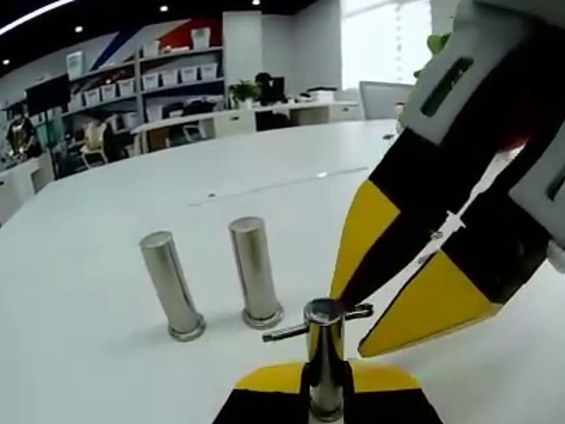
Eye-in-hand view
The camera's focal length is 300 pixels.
- Estimate the camera's range to the point at [439, 410]. Measure in centimetres.
- Close to 10.0 centimeters.
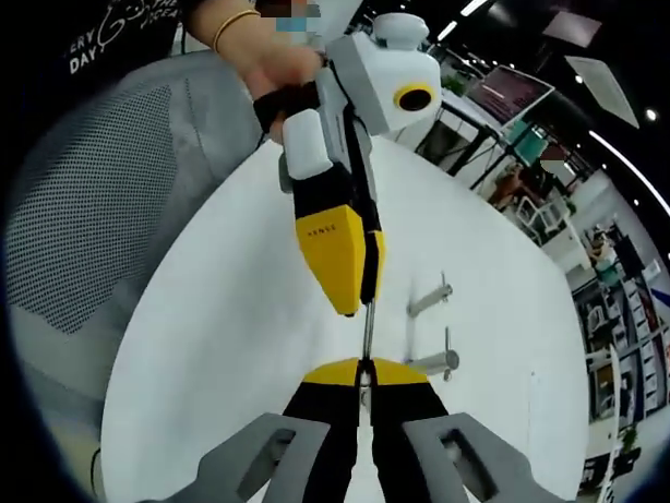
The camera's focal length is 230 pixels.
- Estimate the camera's range to the point at [435, 330]. Measure in centimetres.
- Close to 25.1 centimeters.
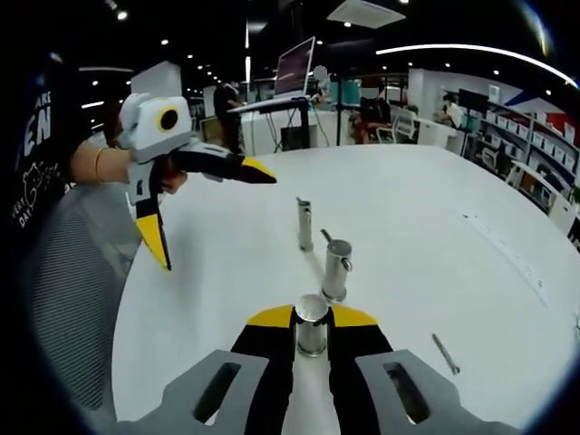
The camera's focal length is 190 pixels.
- Estimate the camera's range to the point at [391, 273]. Measure in centimetres.
- Close to 19.5 centimeters.
